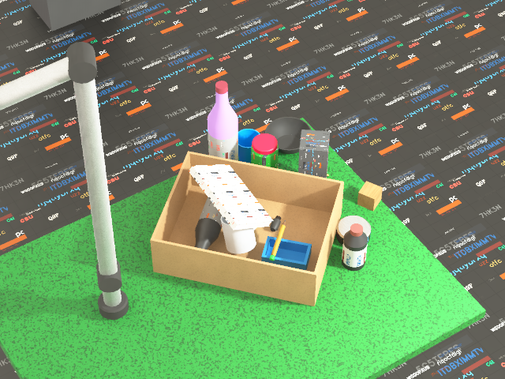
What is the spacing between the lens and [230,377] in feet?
8.823

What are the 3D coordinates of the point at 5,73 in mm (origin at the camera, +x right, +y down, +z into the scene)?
(-978, -457, 4722)

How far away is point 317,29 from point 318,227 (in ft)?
6.761

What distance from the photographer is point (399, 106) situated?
180.80 inches

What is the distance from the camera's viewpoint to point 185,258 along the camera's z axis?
281.7cm

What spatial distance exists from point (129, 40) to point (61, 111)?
472mm

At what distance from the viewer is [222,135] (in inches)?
116.86

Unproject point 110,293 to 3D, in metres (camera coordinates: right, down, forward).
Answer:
(-0.325, 0.238, 2.740)

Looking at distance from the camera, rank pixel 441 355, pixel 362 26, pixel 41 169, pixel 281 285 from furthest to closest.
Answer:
1. pixel 362 26
2. pixel 41 169
3. pixel 441 355
4. pixel 281 285

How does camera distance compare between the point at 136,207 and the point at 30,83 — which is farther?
the point at 136,207

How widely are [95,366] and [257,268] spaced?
432 mm

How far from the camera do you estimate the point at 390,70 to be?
473.1cm

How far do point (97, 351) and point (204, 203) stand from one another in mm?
507

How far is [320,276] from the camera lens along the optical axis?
2828 millimetres

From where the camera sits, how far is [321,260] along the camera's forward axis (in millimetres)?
2778

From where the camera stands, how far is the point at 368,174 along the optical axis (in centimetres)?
435.5

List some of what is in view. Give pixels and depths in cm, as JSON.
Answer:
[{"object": "bowl", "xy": [287, 133], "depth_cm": 319.5}, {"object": "marker", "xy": [278, 241], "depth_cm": 288.1}]

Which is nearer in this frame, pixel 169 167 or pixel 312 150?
pixel 312 150
